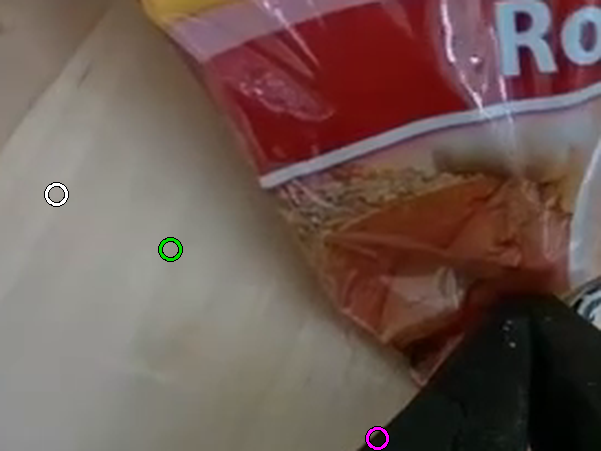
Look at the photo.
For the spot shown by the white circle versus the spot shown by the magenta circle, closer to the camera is the spot shown by the magenta circle.
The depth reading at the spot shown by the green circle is 11 cm.
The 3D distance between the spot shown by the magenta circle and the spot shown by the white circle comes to 6 cm.
